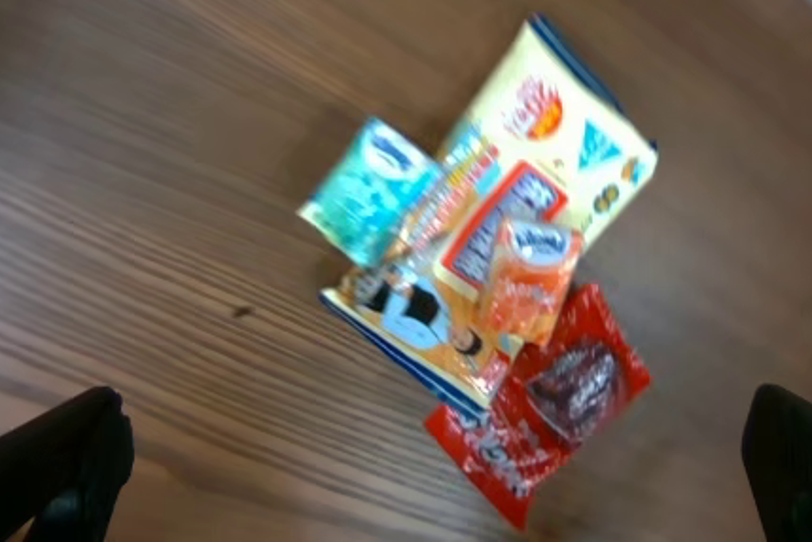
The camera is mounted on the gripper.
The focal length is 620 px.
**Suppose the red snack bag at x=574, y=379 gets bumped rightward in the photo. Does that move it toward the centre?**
no

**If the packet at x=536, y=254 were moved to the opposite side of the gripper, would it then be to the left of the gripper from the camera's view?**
yes

